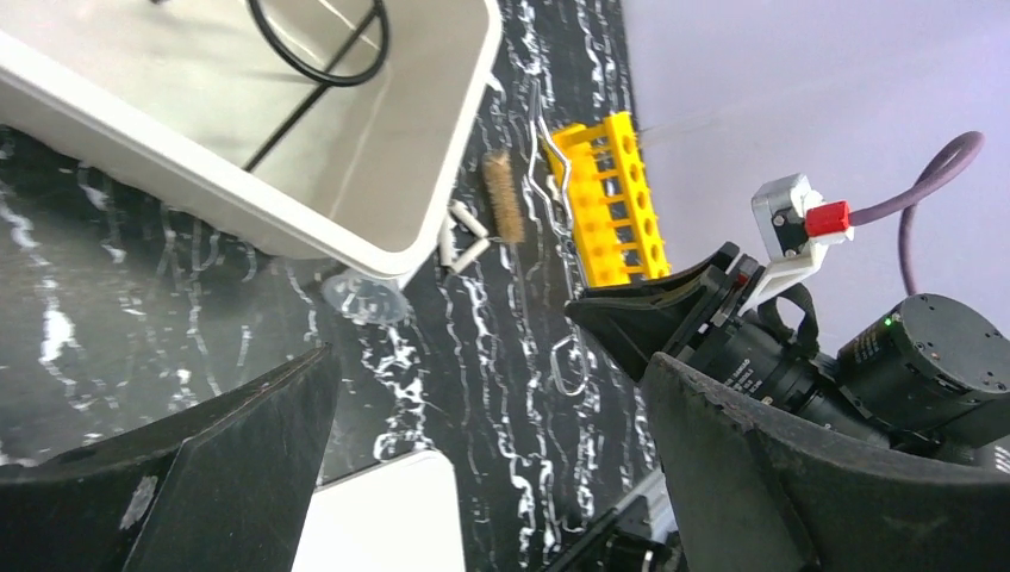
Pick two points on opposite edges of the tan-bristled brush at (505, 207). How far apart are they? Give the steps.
Real size ~ 9.6 cm
Opposite edges: (493, 150), (513, 243)
Size in the image = sqrt((513 - 493)**2 + (243 - 150)**2) = 95 px
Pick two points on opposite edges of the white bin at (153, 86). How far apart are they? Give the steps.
Real size ~ 22.5 cm
Opposite edges: (39, 138), (467, 138)
Size in the image = 467 - 39 = 428 px
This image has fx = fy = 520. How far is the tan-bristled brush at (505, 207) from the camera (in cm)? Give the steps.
Distance from the camera = focal length * real size / size in the image = 520 * 9.6 / 95 = 52.5 cm
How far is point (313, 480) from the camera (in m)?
0.130
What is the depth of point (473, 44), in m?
0.334
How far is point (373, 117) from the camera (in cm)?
37.7
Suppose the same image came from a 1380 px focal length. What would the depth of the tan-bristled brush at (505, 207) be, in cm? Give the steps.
Distance from the camera = focal length * real size / size in the image = 1380 * 9.6 / 95 = 139.5 cm
